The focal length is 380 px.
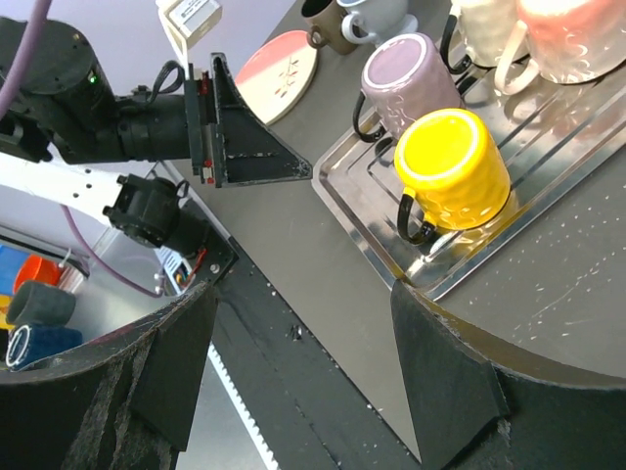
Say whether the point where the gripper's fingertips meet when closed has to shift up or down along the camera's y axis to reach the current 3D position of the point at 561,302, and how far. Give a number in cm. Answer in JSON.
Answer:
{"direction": "down", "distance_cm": 3.1}

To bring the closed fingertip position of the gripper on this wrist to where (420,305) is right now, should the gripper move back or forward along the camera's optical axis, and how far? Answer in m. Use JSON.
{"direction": "back", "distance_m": 0.033}

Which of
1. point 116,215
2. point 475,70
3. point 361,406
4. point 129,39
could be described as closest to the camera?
point 361,406

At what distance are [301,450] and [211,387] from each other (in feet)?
0.52

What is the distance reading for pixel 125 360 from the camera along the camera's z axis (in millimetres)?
77

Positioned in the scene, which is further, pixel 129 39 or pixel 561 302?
pixel 129 39

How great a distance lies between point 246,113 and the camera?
301mm

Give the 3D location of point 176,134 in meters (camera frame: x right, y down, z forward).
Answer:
(-0.113, -0.086, 0.316)

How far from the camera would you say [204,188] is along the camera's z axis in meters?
0.68

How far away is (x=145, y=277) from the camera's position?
0.68m

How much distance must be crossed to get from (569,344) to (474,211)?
0.424 ft

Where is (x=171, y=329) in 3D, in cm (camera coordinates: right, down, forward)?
(-3.7, 2.4, 10.0)

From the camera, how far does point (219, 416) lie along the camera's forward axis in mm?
459

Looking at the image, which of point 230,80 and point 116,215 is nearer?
point 230,80

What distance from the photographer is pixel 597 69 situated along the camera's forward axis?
350 millimetres

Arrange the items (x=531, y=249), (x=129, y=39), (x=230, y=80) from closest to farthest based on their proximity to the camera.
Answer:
(x=230, y=80), (x=531, y=249), (x=129, y=39)

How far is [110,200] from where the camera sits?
495 mm

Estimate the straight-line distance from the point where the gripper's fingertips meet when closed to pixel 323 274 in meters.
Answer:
0.31

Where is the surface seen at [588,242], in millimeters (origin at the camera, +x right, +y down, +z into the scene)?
(227, 3, 313)

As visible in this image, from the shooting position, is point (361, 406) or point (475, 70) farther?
point (475, 70)

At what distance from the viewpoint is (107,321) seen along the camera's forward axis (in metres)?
0.69

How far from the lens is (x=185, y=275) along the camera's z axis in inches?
24.01

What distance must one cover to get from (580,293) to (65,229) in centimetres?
87.6

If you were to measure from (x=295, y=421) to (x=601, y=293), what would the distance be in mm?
302

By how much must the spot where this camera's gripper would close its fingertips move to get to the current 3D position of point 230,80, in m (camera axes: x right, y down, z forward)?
(-0.058, -0.139, 0.138)

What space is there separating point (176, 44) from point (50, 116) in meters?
0.12

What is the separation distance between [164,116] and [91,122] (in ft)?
0.18
